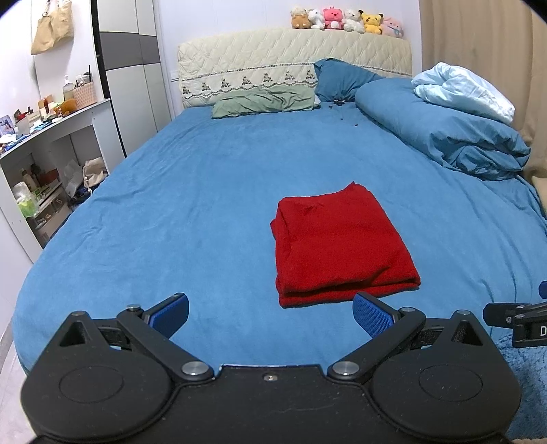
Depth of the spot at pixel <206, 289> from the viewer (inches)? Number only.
15.4
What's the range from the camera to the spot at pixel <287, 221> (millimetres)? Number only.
496
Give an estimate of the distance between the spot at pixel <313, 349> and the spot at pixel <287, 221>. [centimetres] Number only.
26.2
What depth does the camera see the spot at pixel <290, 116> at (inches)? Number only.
49.0
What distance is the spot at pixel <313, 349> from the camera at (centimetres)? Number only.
30.1
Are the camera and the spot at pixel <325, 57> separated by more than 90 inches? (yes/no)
No
